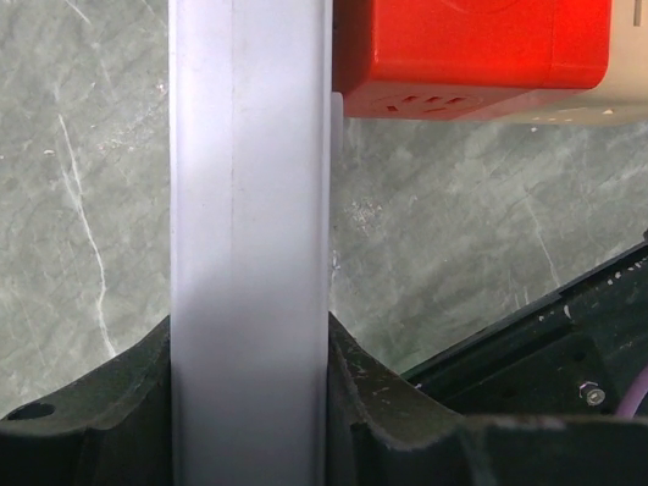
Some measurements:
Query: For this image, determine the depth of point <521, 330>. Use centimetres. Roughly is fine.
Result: about 28 cm
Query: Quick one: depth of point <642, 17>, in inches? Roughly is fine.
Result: about 6 in
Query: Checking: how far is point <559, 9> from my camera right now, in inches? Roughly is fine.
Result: about 5 in
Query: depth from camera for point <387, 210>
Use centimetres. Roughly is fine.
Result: about 26 cm
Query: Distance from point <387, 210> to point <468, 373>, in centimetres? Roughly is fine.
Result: about 10 cm
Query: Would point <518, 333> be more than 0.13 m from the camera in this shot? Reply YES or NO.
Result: YES
